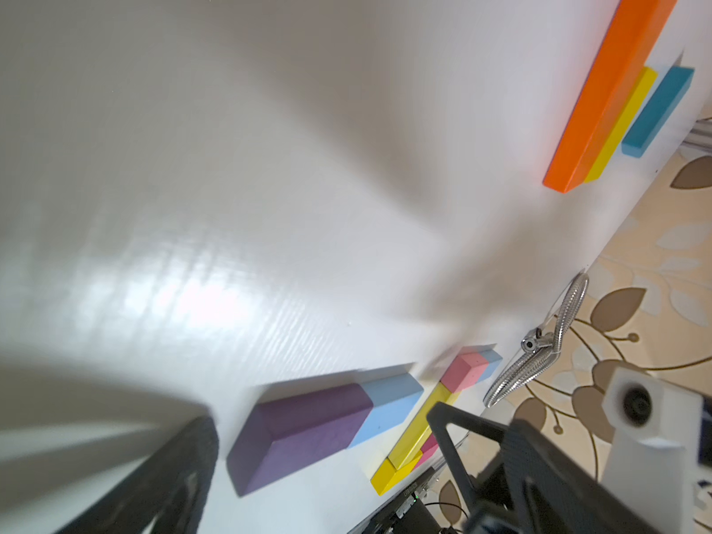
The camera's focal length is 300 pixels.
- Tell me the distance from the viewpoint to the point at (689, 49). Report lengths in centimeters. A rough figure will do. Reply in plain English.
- Looking through the camera, the point at (689, 49) is about 24 cm away.
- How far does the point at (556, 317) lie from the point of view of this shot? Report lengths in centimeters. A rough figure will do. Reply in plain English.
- The point at (556, 317) has a depth from the camera of 52 cm.
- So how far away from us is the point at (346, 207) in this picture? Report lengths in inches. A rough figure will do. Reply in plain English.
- Measured from the camera, the point at (346, 207) is 3 in away.
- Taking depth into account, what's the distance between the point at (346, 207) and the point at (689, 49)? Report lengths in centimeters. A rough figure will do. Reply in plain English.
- The segment joining the point at (346, 207) and the point at (689, 49) has a length of 35 cm.
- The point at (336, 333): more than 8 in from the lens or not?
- No
